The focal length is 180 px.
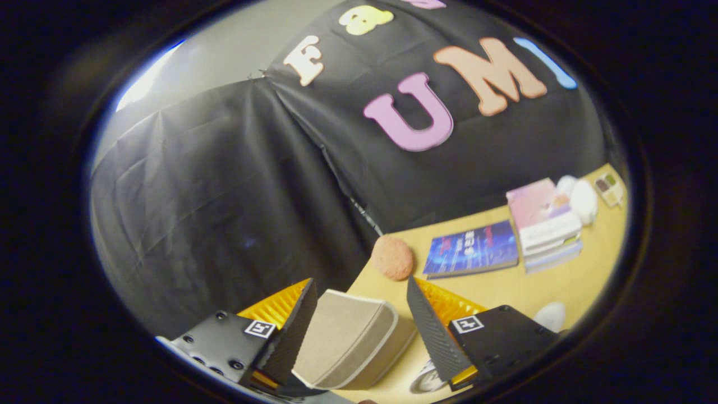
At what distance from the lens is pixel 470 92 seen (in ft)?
1.423

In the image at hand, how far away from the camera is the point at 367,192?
0.969 meters

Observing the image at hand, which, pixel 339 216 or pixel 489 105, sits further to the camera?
pixel 339 216

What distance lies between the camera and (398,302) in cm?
44.3

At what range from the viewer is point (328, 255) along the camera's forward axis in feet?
2.759

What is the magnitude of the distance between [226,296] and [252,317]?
0.624 meters

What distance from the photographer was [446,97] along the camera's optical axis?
505 mm

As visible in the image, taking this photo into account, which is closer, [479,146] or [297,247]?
[479,146]

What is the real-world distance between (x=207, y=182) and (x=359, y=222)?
79.6 cm

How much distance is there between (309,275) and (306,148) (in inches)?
28.87

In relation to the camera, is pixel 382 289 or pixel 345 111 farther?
pixel 345 111

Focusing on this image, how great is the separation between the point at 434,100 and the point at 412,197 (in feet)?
1.689

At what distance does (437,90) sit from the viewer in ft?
1.654

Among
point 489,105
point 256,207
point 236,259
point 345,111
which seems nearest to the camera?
point 489,105

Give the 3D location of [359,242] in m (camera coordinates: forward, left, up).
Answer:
(0.962, 0.023, -0.202)

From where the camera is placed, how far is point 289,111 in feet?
2.998

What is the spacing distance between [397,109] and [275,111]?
2.385 feet

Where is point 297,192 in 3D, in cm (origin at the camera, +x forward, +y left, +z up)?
(83.5, 31.7, 9.1)

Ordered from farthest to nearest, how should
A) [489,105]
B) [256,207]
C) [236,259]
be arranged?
[256,207] > [236,259] > [489,105]

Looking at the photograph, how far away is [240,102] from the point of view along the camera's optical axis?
0.726 m

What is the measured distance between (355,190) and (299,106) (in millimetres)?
679

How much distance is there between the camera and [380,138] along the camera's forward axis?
78.2 cm

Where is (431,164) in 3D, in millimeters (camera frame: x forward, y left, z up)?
(726, -284, 221)
